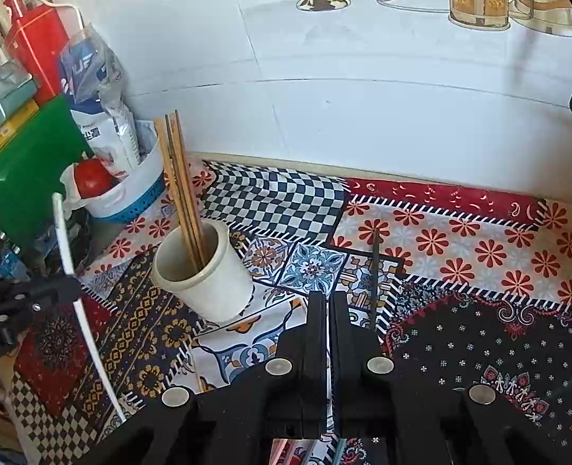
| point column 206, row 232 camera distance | 354 mm. |
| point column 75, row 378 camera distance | 374 mm. |
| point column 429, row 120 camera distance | 301 mm. |
